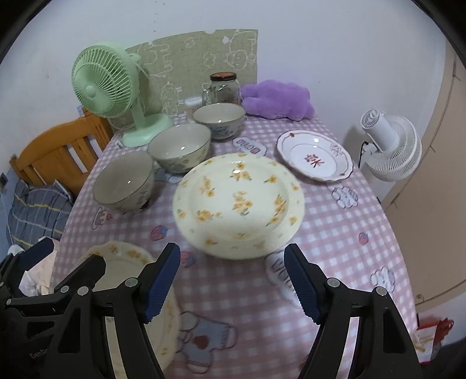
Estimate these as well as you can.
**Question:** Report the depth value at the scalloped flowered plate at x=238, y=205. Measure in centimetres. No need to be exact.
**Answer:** ~30 centimetres.

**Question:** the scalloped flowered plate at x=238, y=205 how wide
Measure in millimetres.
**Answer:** ~201 millimetres.

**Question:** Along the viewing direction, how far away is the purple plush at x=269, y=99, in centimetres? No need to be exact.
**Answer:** ~46 centimetres.

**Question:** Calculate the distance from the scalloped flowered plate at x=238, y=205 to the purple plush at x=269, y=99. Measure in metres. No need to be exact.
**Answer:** ~0.36 metres.

